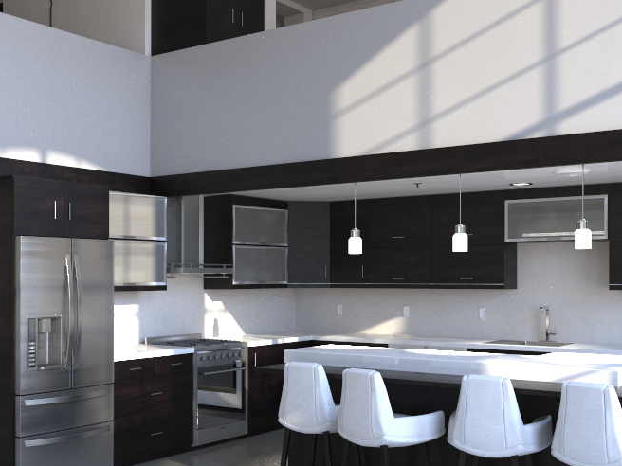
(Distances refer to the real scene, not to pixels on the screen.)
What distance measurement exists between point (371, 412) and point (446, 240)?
3.61m

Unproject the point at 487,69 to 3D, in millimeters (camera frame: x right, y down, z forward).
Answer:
(1205, -1116, 5852)

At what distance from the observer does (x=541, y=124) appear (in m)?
5.62

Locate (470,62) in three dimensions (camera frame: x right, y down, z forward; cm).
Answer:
(110, -118, 593)

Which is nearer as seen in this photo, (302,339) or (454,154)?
(454,154)

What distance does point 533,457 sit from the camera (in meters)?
4.96

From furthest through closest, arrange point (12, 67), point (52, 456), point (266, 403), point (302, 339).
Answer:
point (302, 339) → point (266, 403) → point (12, 67) → point (52, 456)

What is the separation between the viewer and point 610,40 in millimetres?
5408

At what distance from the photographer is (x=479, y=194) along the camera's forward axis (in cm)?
797

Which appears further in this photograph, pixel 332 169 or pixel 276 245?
pixel 276 245

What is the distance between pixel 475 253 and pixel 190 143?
2841 mm

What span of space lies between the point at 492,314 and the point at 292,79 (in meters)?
3.12

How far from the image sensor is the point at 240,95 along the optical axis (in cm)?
706

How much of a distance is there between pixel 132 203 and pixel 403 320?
3.23 meters

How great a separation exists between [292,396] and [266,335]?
3.26 meters

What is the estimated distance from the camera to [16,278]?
5.63m

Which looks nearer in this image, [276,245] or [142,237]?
[142,237]

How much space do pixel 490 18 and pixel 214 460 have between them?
393 cm

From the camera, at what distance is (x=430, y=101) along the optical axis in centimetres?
608

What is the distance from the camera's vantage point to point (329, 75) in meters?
6.57

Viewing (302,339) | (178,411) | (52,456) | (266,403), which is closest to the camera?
(52,456)

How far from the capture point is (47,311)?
5768mm

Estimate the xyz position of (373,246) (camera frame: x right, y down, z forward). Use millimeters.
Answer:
(627, 141, 8578)
